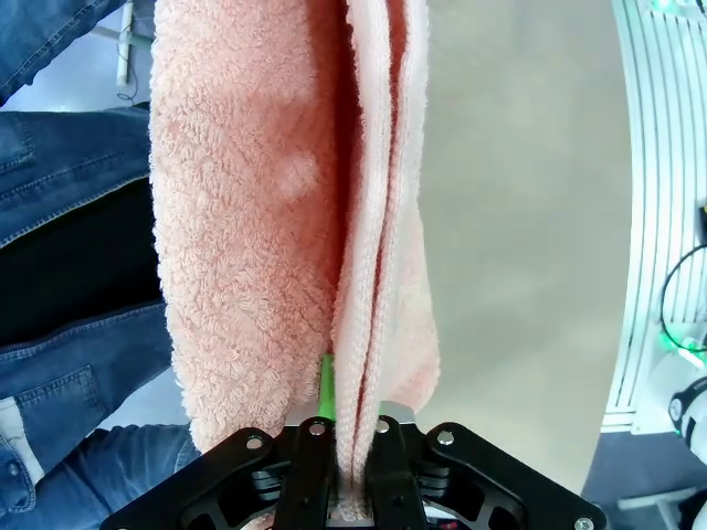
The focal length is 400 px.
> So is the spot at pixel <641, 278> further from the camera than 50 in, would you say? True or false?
False.
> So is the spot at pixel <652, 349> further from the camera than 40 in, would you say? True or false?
False.
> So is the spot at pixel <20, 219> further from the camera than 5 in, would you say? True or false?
True.
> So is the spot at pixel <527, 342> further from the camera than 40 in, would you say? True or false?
False.
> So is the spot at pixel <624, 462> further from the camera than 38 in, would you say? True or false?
True.
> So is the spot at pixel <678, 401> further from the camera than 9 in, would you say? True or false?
True.
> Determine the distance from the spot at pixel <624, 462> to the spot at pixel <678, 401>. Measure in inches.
Approximately 51.8 in.
